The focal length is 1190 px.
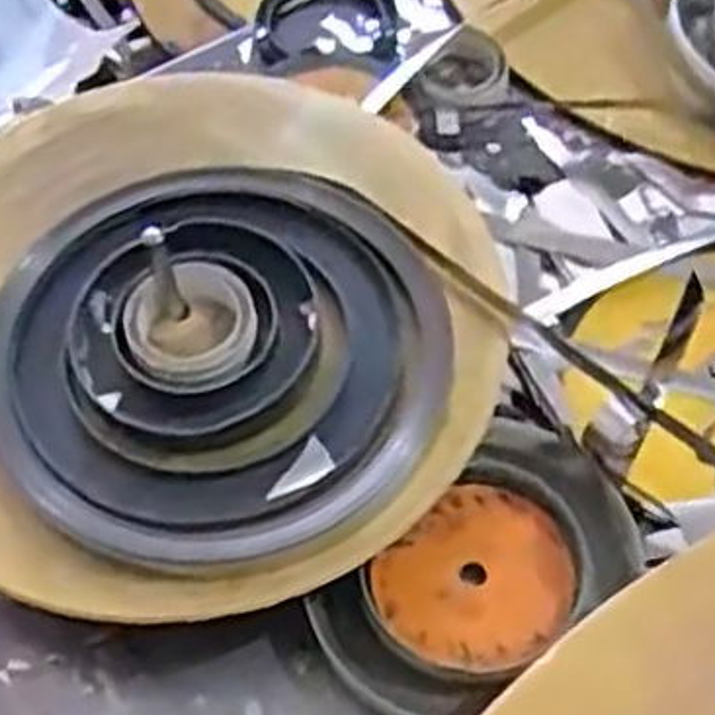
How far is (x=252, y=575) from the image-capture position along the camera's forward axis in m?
0.470

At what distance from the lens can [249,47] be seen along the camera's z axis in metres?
0.713

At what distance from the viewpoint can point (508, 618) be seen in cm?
50.5

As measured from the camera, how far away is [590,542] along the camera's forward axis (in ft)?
1.703

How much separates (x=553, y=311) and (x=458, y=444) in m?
0.130

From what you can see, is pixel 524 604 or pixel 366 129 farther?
pixel 366 129

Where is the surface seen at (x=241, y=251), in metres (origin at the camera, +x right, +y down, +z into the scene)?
(-0.053, -0.047, 0.550)

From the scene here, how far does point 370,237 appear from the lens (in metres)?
0.558

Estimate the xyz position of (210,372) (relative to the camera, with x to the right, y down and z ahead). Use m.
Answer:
(-0.064, 0.007, 0.514)

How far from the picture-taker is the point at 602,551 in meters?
0.517

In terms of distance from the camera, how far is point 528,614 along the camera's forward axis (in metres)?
0.505

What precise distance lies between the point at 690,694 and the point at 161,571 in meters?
0.213

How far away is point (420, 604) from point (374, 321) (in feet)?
0.413

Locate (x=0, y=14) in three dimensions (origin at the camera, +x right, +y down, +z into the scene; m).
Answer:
(-0.299, -0.284, 1.028)

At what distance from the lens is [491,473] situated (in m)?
0.535

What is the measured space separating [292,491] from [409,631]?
79 mm

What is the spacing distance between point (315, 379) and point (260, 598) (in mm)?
99

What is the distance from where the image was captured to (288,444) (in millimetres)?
501

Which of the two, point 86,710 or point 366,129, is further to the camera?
point 366,129

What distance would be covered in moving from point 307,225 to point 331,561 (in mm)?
166
